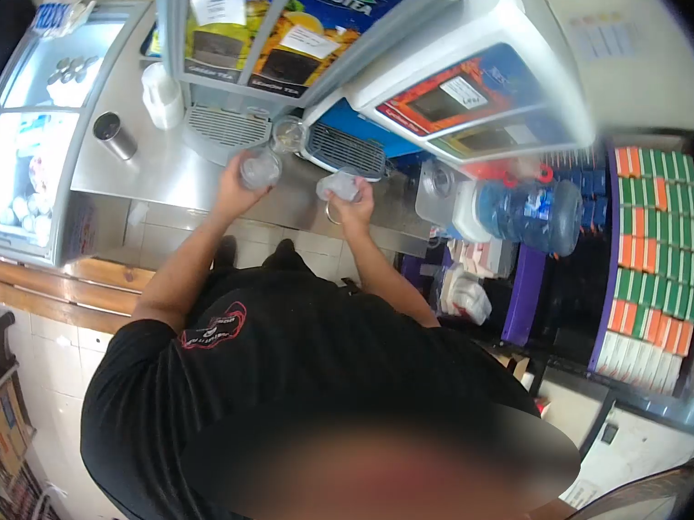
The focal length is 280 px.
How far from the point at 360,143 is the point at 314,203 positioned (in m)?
0.262

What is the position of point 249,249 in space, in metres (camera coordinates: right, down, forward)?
(-0.538, -0.059, 1.508)

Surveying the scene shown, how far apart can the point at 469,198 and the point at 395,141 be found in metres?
0.394

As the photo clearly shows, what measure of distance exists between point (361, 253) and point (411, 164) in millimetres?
481

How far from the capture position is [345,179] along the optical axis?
26.37 inches

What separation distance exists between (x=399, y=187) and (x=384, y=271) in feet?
1.533

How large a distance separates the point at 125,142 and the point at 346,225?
578mm

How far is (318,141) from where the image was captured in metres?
0.702

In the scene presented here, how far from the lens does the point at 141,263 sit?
4.011ft

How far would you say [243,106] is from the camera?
59.8 centimetres

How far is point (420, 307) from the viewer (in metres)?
0.535

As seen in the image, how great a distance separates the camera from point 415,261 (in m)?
1.624

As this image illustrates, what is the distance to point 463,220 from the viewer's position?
38.95 inches

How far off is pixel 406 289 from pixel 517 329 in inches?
34.55

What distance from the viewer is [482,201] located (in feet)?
3.082

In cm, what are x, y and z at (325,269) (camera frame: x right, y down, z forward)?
(-13.3, 5.7, 172.1)

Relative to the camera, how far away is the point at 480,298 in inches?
52.44

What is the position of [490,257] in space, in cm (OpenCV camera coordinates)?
(70.1, -1.4, 124.7)
